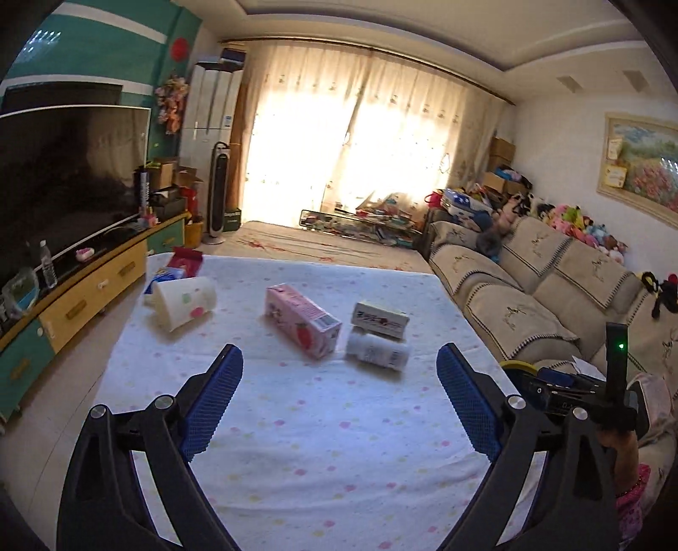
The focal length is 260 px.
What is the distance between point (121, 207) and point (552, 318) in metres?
2.900

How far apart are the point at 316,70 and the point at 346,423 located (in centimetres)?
302.9

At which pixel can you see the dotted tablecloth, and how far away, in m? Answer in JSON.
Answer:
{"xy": [322, 424], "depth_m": 0.246}

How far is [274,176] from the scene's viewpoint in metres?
2.681

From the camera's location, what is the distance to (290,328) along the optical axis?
35.1 centimetres

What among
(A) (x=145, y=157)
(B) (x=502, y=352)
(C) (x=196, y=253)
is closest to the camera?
(C) (x=196, y=253)

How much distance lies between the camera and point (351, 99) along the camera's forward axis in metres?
2.285

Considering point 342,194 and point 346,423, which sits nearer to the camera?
point 346,423

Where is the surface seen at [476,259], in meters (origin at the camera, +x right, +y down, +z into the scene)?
(1.052, -0.148, 1.761)

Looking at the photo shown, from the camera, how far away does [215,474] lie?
16.6 cm

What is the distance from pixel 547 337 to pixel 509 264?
1105mm

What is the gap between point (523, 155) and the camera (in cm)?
207.7

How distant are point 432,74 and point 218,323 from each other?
3134mm

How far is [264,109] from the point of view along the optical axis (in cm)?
231.4

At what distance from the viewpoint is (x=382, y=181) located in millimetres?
2714

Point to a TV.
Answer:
(64, 182)

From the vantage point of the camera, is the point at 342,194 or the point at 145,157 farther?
the point at 342,194

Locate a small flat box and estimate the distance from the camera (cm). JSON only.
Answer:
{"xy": [380, 319], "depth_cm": 33.0}

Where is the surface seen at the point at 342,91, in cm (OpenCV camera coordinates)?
(6.4, -198.7, 224.0)

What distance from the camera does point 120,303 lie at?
1210 mm

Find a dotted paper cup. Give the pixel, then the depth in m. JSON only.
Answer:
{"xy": [182, 301], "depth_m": 0.301}

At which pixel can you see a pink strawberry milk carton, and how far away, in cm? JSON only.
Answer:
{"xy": [303, 321], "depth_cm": 32.9}

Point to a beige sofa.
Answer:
(530, 293)
